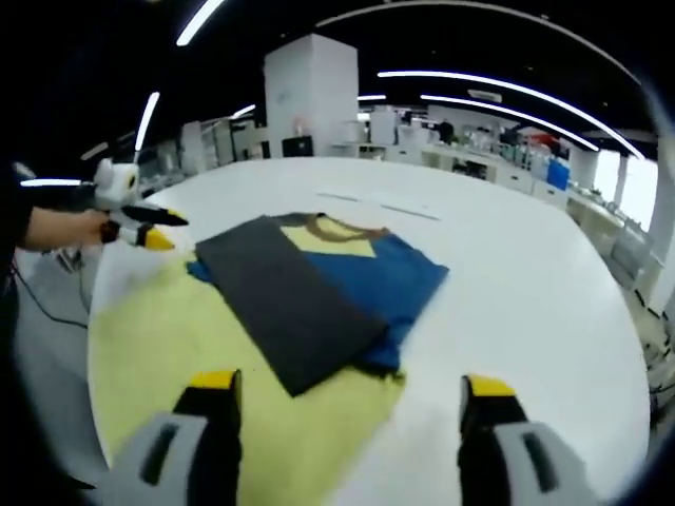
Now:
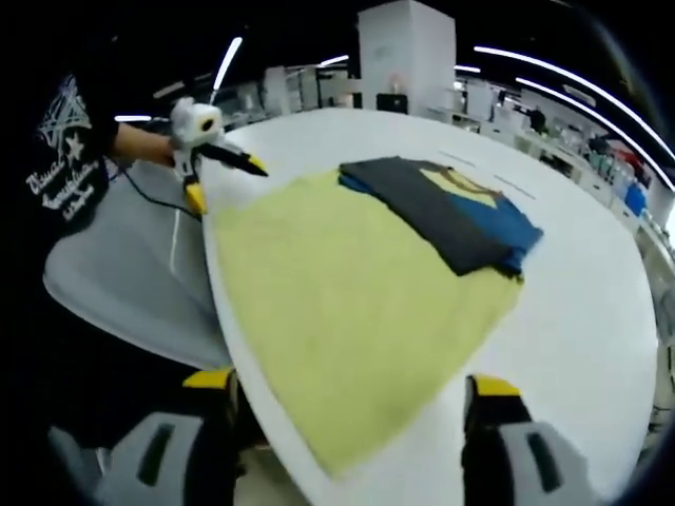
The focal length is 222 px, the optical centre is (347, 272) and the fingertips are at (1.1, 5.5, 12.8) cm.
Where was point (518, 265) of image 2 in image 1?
[394, 356]
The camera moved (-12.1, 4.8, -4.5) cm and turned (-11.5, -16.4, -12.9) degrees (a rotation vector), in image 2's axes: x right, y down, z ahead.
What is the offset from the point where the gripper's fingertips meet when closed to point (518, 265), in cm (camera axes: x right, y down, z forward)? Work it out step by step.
Match in image 1: (394, 356)
Lens distortion: too large to triangulate
Depth ≈ 19.3 cm
Right of the camera ≈ 18.9 cm
Down from the camera ≈ -0.8 cm
Offset = (right, down, depth) - fingertips = (18.9, -0.8, 19.3) - (1.1, 5.5, 12.8) = (17.8, -6.3, 6.5) cm
Is that point where the fingertips would close? no
